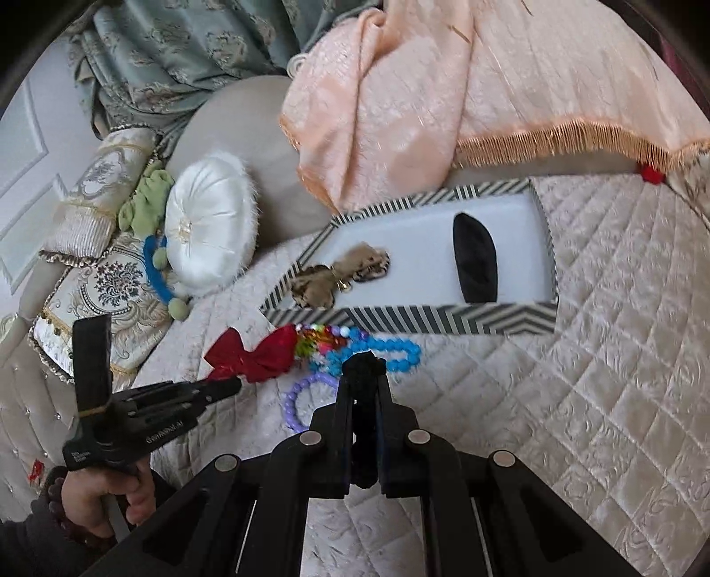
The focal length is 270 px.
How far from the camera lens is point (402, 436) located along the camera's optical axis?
0.078 metres

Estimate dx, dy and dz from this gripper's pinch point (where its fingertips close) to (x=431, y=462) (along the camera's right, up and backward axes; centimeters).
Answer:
(1.9, -0.4, 6.5)

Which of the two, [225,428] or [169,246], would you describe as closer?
[225,428]

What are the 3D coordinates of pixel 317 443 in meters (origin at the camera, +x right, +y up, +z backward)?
(-0.012, -0.038, -0.075)

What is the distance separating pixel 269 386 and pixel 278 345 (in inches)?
3.21

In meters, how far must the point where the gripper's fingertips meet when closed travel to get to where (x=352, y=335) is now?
0.124

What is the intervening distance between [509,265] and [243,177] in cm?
59.2

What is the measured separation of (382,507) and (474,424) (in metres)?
0.080

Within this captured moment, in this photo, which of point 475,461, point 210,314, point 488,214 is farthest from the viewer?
point 210,314

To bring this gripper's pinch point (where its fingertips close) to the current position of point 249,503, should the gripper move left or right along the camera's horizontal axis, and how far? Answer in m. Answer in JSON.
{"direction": "left", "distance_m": 0.032}

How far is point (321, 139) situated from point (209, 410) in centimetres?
48.2

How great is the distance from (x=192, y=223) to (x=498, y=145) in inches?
27.07

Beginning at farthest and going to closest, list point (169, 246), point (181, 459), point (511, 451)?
point (169, 246)
point (181, 459)
point (511, 451)

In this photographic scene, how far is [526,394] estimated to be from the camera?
0.502 feet

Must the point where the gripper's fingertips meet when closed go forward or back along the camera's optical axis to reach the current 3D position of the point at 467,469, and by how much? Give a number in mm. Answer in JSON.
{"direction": "back", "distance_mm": 63}

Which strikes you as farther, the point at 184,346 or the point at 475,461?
the point at 184,346

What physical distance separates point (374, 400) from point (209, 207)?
63.4cm

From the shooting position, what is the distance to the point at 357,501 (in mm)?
151

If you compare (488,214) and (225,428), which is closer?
(225,428)

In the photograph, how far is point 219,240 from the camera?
56.1cm

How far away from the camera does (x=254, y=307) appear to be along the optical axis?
45.4 centimetres

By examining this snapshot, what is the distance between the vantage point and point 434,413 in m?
0.179

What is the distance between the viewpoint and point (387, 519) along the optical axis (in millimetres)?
134

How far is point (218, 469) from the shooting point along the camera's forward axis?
0.199 ft

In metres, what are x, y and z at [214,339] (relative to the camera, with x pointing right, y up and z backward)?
(-0.261, -0.044, -0.447)

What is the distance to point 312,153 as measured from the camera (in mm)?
450

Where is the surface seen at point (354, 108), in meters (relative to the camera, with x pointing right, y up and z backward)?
(-0.007, 0.375, -0.395)
